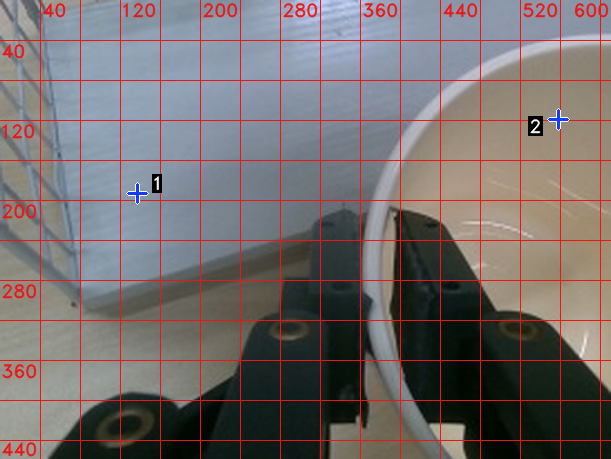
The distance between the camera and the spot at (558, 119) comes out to 0.138 m.
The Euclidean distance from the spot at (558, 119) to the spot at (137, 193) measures 0.151 m.
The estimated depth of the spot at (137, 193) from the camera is 0.192 m.
